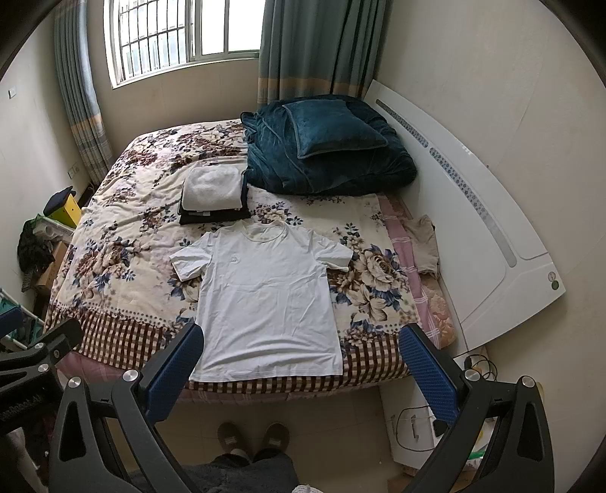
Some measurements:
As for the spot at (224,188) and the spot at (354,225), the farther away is the spot at (354,225).
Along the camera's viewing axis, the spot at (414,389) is 72.2 centimetres out.
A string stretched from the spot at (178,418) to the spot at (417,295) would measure 111.5 centimetres.
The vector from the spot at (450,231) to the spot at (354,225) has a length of 40.3 centimetres.
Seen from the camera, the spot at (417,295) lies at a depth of 78.3 centimetres.
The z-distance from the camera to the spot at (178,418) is 72.8 centimetres.
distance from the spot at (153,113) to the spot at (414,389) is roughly 233.8 centimetres
